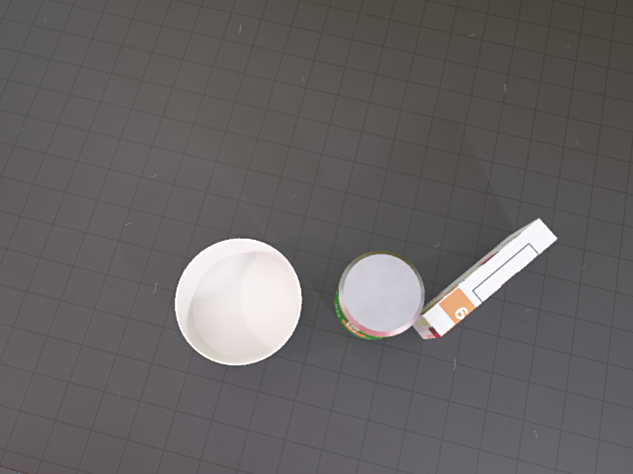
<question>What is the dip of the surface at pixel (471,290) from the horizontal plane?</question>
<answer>0°.</answer>
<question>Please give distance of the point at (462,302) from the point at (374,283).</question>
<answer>3.6 in.</answer>
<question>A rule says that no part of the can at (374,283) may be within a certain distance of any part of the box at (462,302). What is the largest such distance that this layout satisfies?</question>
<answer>0.3 in.</answer>
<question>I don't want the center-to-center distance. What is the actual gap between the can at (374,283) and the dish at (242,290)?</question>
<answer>1.3 in.</answer>
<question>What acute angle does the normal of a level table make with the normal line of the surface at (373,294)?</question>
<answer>0°.</answer>
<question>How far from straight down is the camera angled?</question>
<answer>13°.</answer>
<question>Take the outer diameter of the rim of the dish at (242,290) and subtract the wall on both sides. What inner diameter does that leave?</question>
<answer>4.7 in.</answer>
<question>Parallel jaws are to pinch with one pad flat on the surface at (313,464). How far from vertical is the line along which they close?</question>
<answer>0°.</answer>
